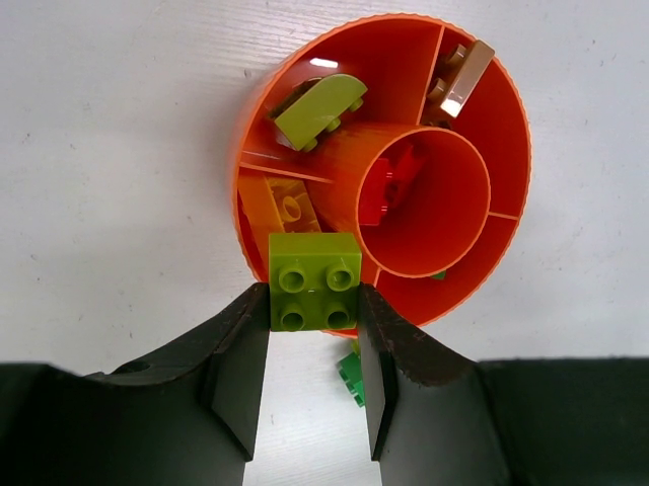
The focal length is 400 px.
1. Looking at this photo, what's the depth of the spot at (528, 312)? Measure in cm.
36.9 centimetres
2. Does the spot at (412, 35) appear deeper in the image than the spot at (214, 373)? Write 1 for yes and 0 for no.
1
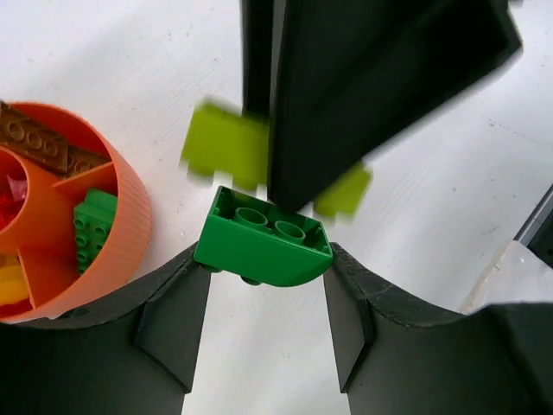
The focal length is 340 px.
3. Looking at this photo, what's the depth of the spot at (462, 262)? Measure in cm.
32.0 centimetres
